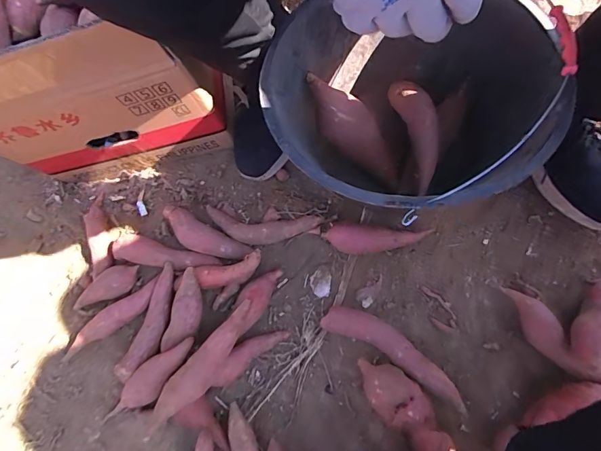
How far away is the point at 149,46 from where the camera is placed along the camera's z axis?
37.6 centimetres

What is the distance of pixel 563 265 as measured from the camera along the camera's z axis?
0.501 metres

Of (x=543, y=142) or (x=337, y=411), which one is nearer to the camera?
(x=543, y=142)

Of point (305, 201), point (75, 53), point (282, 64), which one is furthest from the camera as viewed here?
point (305, 201)

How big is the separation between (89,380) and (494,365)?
0.517 metres

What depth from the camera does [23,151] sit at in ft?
1.658

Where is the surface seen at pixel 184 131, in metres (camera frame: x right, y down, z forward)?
(-0.158, -0.128, 0.524)

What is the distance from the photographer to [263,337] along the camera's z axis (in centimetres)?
49.3

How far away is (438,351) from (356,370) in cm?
10.4

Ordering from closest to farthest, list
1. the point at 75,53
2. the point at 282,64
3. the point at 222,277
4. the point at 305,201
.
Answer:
the point at 75,53
the point at 282,64
the point at 222,277
the point at 305,201

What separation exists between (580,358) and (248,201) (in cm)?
44.1

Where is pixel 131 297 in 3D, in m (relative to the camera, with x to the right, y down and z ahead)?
(-0.226, 0.096, 0.515)

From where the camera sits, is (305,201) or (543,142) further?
(305,201)

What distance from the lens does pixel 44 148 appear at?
1.658ft

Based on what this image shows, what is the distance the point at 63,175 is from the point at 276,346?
0.415m

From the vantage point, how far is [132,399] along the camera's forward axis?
1.517ft

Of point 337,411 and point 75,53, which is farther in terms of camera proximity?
point 337,411

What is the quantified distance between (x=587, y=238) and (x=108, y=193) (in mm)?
685

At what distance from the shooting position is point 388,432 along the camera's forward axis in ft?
1.494

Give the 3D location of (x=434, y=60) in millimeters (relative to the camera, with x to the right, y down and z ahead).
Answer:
(186, -229, 535)

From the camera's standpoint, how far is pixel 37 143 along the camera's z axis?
1.612ft

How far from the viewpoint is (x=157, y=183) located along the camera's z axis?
0.574 m

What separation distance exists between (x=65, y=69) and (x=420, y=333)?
0.492m
